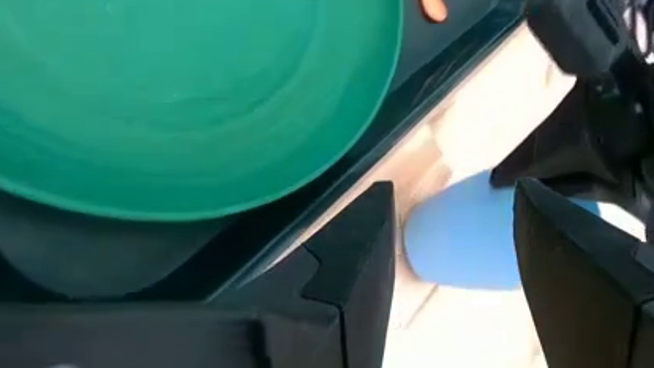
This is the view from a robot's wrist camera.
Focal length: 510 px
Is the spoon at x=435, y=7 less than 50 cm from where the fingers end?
yes
